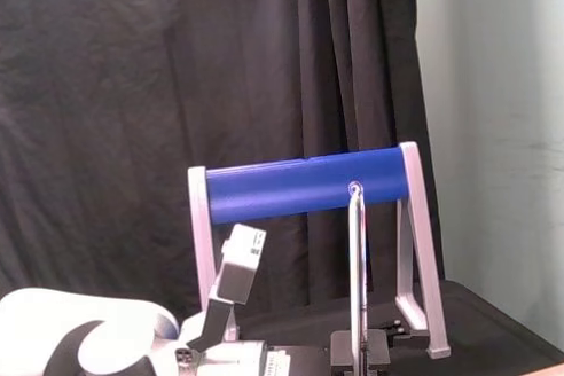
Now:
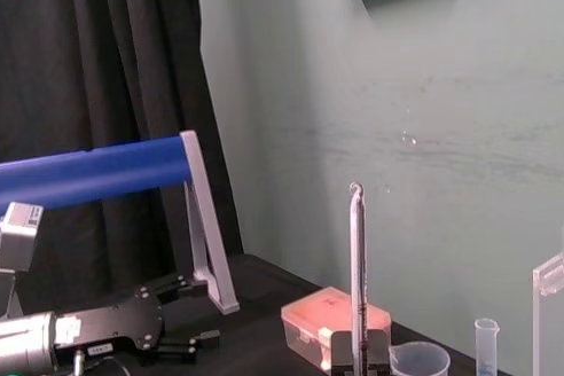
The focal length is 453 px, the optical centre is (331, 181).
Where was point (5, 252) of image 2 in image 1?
[226, 282]
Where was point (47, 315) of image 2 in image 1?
[259, 345]
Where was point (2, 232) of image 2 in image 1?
[226, 259]
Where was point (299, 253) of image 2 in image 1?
[505, 282]
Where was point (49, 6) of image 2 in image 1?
[277, 13]
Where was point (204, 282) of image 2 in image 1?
[426, 332]
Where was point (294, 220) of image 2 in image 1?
[502, 244]
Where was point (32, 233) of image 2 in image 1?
[254, 266]
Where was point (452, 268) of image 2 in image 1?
out of view
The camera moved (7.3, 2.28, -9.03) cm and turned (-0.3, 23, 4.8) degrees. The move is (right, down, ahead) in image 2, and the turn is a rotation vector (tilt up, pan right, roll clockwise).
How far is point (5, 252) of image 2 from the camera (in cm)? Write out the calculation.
Same point in image 1: (226, 282)
Lens distortion: small
Without the rotation = (226, 282) rotated by (0.3, -23, -4.8) degrees = (14, 318)
Shift in y = 318 - 252 = 66 px
Pixels from centre = 318 - 181 = 137 px
Depth = (focal length * move down - pixels from centre * move ahead) / shift = (453 * 2.28 - 137 * (-9.03)) / 66 = (1032.84 - (-1237.11)) / 66 = 2269.95 / 66 = 34.4 cm
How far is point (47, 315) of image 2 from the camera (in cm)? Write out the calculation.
Same point in image 1: (259, 345)
Lens distortion: small
Without the rotation = (259, 345) rotated by (0.3, -23, -4.8) degrees = (66, 382)
Shift in y = 382 - 315 = 67 px
Pixels from centre = 382 - 181 = 201 px
Depth = (focal length * move down - pixels from centre * move ahead) / shift = (453 * 2.28 - 201 * (-9.03)) / 67 = (1032.84 - (-1815.03)) / 67 = 2847.87 / 67 = 42.5 cm
